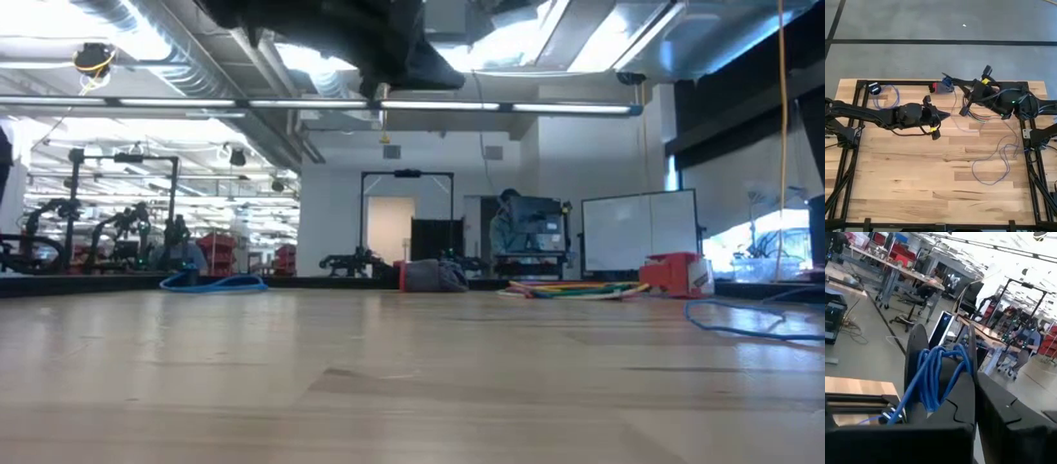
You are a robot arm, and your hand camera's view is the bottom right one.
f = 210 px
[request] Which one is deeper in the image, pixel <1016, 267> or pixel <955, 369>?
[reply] Pixel <1016, 267>.
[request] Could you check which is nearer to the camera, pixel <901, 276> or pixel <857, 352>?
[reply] Pixel <857, 352>.
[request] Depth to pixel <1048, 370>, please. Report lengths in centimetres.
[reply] Approximately 550 cm.
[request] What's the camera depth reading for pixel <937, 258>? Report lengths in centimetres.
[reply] Approximately 511 cm.
